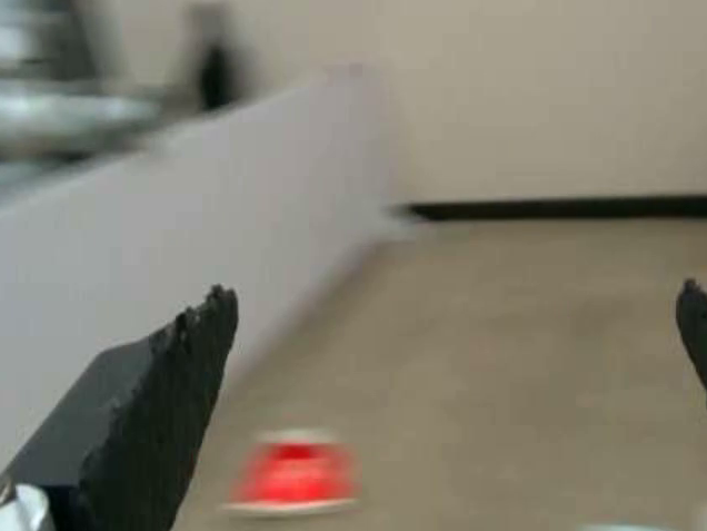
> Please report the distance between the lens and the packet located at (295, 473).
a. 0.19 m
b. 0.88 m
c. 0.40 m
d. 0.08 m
b. 0.88 m
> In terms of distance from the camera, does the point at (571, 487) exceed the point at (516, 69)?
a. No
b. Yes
a. No
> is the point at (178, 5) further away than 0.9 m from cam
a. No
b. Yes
b. Yes
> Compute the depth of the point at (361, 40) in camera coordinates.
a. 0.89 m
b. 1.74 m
b. 1.74 m
